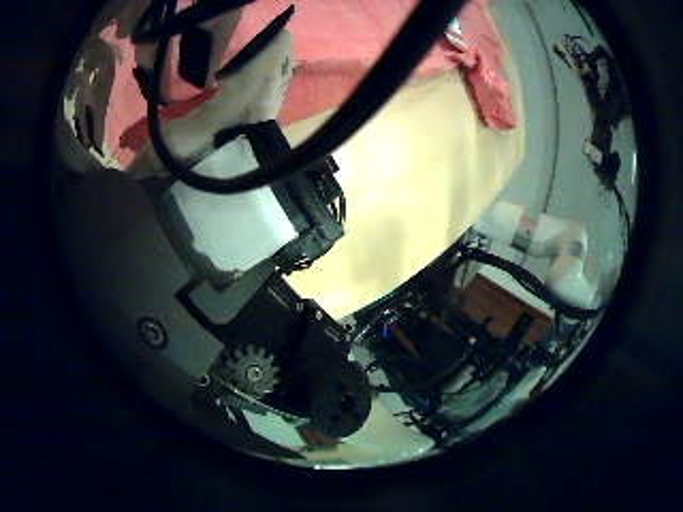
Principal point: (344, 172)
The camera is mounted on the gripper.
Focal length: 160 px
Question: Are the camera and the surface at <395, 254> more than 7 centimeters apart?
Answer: yes

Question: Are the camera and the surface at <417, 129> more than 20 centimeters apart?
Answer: no

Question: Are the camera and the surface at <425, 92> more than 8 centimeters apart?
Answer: yes

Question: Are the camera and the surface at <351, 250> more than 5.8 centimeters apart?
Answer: yes

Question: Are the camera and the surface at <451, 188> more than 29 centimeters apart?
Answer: no

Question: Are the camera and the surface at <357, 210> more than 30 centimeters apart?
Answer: no

